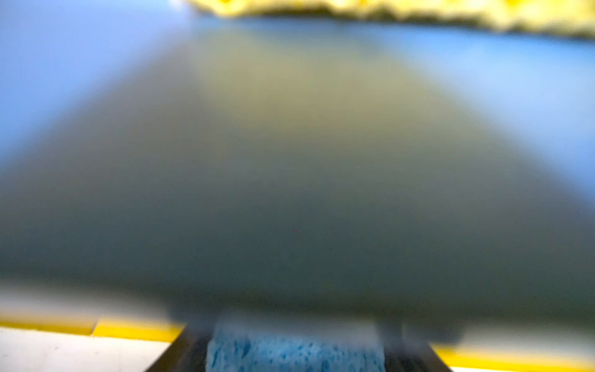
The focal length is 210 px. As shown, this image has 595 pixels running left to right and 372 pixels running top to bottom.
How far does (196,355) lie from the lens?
70mm

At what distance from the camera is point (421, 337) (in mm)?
150

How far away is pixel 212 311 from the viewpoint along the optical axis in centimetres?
8.2

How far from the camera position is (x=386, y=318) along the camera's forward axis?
0.257 feet

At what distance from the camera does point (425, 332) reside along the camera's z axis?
0.15 m
